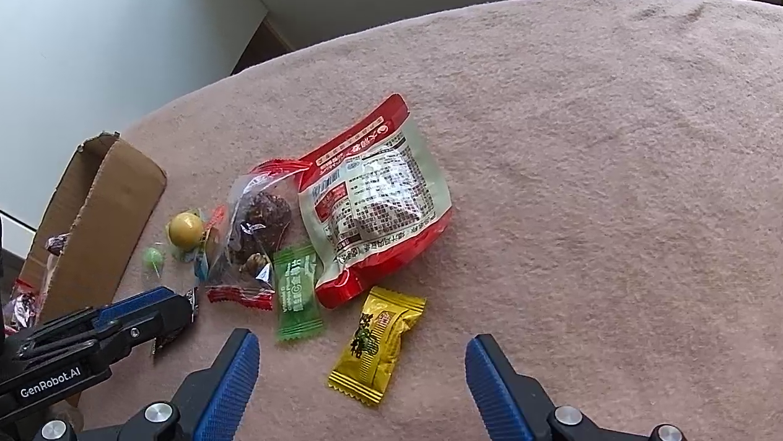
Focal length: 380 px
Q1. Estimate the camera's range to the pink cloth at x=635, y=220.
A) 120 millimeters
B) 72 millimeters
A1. A

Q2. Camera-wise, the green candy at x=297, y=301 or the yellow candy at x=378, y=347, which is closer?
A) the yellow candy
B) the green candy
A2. A

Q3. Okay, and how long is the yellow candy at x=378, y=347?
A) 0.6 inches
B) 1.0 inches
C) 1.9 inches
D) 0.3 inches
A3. C

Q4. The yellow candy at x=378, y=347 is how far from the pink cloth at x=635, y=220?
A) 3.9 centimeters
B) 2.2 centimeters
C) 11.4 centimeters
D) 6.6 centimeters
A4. C

